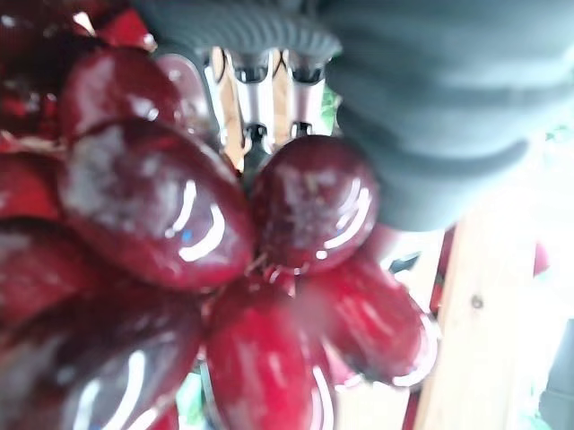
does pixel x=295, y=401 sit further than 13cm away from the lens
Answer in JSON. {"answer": false}
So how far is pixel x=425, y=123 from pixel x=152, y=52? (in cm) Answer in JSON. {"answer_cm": 10.8}
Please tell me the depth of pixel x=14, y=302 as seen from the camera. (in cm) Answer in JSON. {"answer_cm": 7.2}
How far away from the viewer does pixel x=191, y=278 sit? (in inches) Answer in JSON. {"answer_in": 3.3}
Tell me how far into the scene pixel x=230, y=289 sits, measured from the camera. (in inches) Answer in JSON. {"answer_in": 4.0}
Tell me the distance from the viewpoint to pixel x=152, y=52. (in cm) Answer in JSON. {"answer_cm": 11.3}
